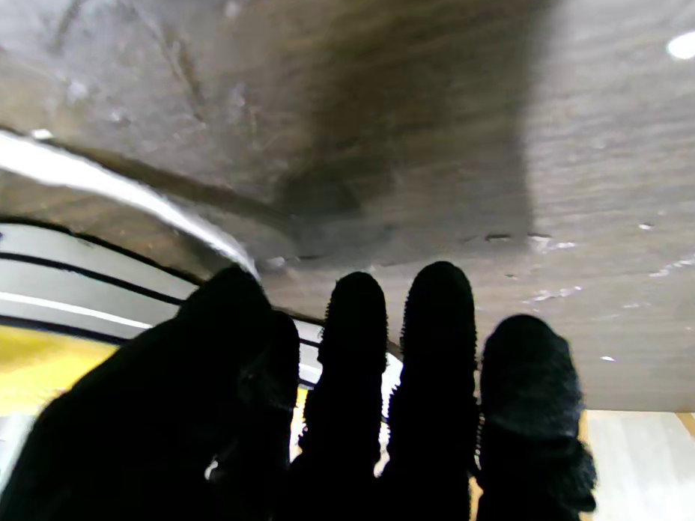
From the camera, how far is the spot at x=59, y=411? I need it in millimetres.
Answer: Close to 56 millimetres.
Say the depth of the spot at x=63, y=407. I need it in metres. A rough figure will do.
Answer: About 0.06 metres from the camera.
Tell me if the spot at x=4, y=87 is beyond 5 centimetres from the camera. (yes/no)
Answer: Yes
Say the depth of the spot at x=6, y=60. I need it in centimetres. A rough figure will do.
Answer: About 7 centimetres from the camera.
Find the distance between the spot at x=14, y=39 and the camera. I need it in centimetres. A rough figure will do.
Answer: It's about 7 centimetres away.
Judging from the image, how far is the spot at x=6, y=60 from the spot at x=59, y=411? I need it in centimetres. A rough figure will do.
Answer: My estimate is 7 centimetres.
